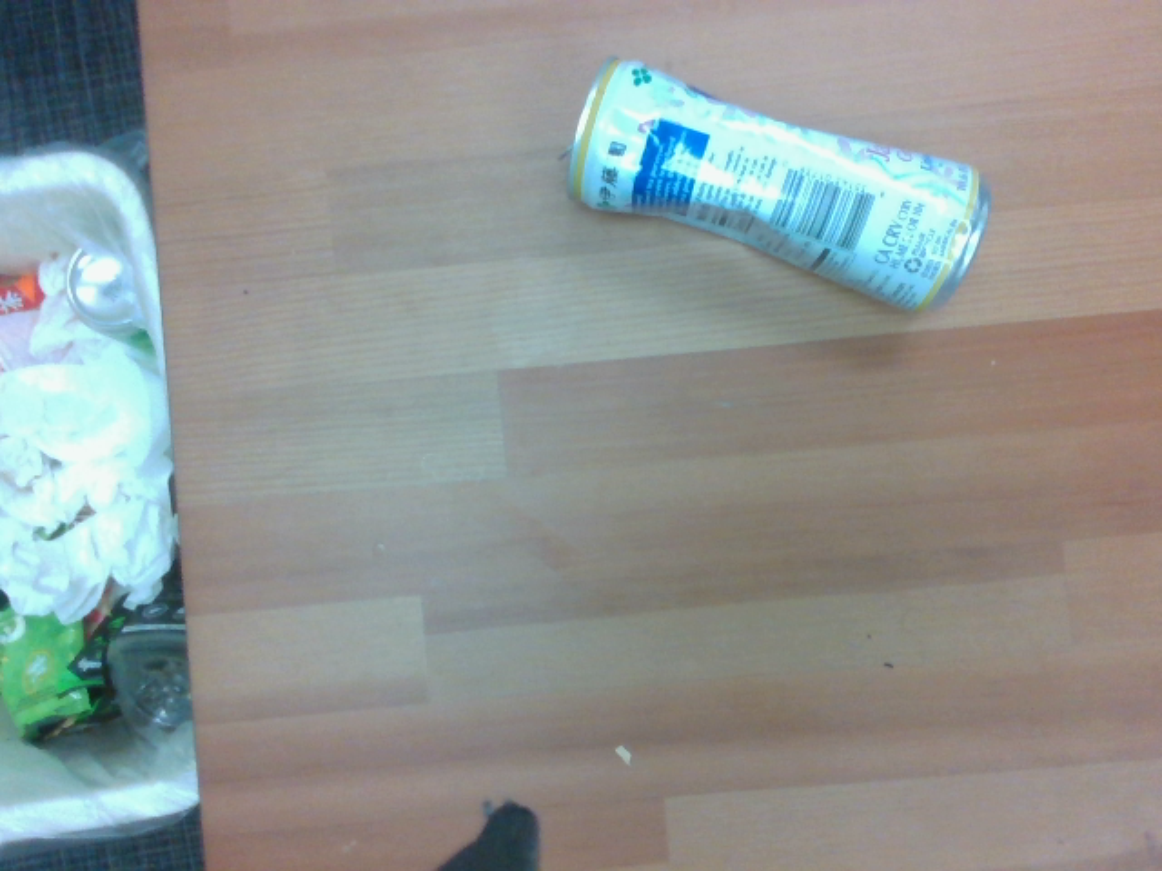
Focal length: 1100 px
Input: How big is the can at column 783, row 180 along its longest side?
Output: 14.7 centimeters
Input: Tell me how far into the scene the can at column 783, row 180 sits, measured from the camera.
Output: 38.3 centimeters
